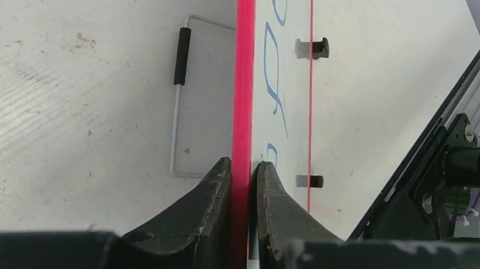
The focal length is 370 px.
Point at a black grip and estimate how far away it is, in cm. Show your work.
Pixel: (183, 39)
Edges: (179, 83), (185, 27)
Span in pixels = sqrt((185 - 179)^2 + (83 - 27)^2) = 56 px
True span ≈ 5.4 cm
Depth = focal length * true span / span in pixels = 370 * 5.4 / 56 = 35.7 cm
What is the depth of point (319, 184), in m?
0.42
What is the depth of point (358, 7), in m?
0.49
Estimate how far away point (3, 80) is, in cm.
26.6
